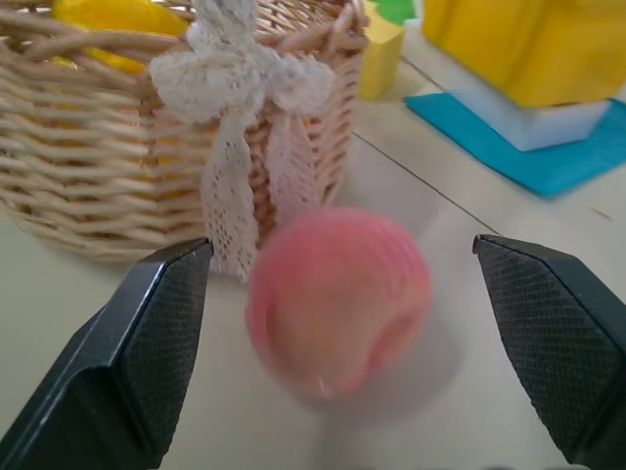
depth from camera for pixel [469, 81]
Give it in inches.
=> approx. 12.7 inches
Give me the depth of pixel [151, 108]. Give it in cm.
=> approx. 12.5 centimetres
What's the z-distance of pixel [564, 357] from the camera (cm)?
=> approx. 6.7 centimetres
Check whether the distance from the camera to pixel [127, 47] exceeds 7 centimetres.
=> yes
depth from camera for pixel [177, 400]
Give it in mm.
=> approx. 74 millimetres
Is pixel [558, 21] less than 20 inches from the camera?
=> yes
